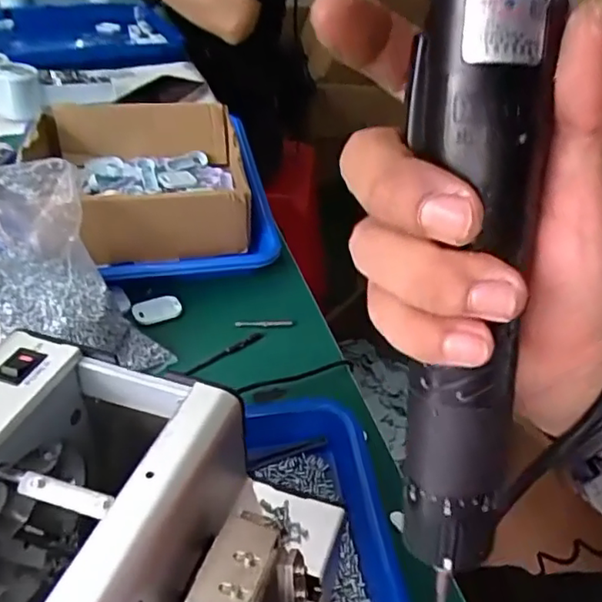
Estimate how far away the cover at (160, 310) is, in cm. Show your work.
Edges: (133, 317), (181, 304)
Physical size ≈ 4.4 cm
Apparent size = √((181 - 133)² + (317 - 304)²) = 50 px
Focal length ≈ 610 px
Depth = focal length × physical size / apparent size = 610 × 4.4 / 50 = 53.7 cm
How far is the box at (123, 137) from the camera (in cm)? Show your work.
Edges: (20, 159), (242, 159)
Physical size ≈ 22.4 cm
Apparent size = 242 - 20 = 222 px
Depth = focal length × physical size / apparent size = 610 × 22.4 / 222 = 61.5 cm
